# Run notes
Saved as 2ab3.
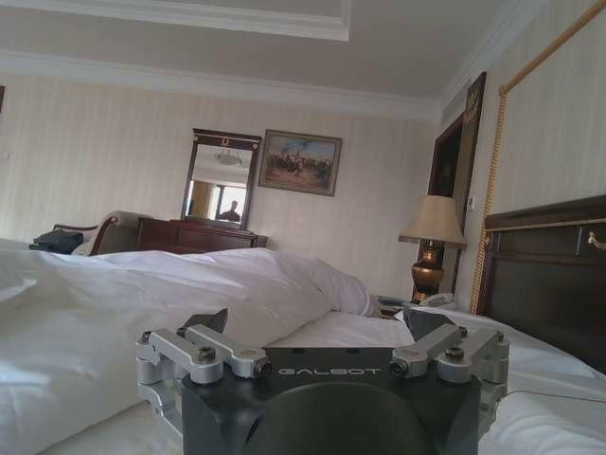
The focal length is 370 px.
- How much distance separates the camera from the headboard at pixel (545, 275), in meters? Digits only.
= 1.41
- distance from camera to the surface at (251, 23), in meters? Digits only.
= 2.90
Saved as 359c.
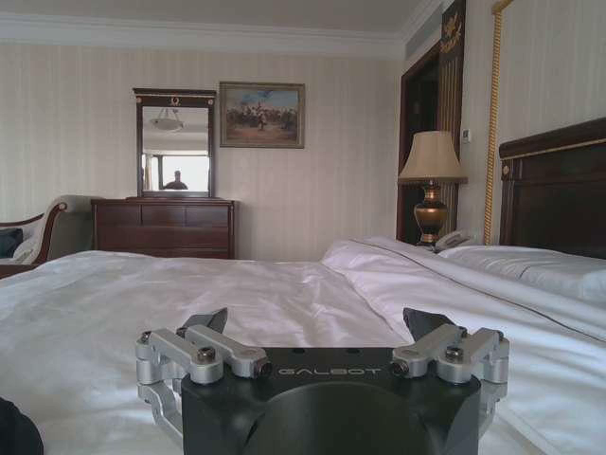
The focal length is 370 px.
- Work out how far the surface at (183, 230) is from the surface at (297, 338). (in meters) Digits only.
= 2.53
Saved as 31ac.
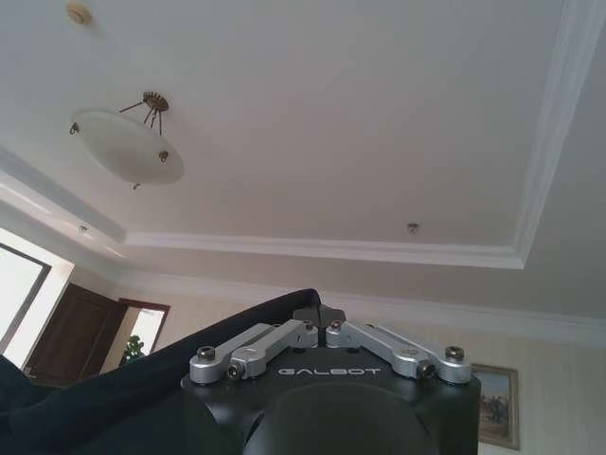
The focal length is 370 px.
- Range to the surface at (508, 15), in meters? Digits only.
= 1.24
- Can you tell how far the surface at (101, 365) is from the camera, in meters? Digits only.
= 4.75
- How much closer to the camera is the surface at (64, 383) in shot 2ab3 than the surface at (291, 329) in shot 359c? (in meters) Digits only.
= 0.24
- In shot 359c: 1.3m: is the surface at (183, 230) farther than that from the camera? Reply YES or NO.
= YES.
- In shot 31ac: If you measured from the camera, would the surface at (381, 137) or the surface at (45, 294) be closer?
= surface at (381, 137)
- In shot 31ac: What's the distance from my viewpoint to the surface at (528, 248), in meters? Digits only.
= 2.31
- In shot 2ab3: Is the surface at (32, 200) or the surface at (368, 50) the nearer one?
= surface at (368, 50)
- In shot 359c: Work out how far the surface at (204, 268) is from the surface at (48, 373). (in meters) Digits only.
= 0.82
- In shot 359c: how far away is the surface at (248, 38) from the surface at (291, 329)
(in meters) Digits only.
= 3.37
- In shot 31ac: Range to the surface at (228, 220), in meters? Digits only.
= 3.23
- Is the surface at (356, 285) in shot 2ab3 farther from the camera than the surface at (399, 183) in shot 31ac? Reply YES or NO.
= NO.
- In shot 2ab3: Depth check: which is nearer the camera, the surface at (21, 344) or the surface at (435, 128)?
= surface at (21, 344)
